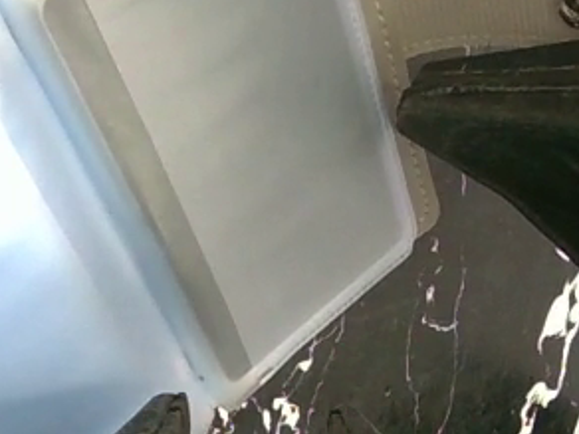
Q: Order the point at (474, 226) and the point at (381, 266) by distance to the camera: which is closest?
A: point at (381, 266)
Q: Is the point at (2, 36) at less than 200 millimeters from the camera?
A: Yep.
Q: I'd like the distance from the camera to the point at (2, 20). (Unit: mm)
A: 132
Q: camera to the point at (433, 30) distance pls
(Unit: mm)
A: 186
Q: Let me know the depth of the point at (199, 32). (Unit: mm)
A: 154
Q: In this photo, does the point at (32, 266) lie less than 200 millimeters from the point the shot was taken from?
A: Yep.
